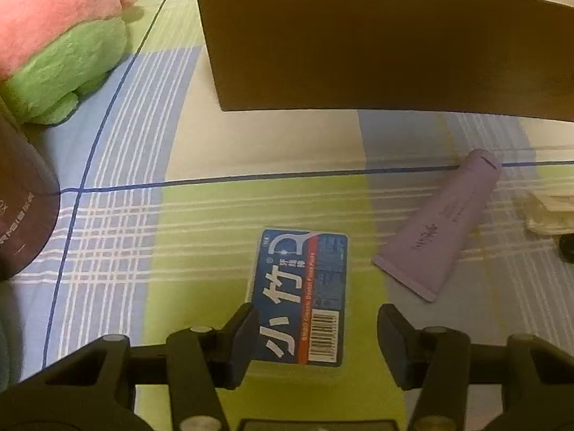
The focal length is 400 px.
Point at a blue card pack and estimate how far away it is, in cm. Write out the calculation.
Pixel: (300, 267)
Endpoints: (251, 295), (344, 299)
Size in the image = √((344 - 251)² + (299 - 295)²) = 93 px
Physical size ≈ 4.8 cm
Depth = focal length × physical size / size in the image = 400 × 4.8 / 93 = 20.6 cm
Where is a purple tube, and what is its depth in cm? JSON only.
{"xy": [420, 255], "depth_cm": 24.0}
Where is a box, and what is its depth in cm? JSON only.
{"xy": [330, 3], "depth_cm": 23.1}
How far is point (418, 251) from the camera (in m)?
0.24
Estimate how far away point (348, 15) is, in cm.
24.0
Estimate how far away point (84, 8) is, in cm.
25.5
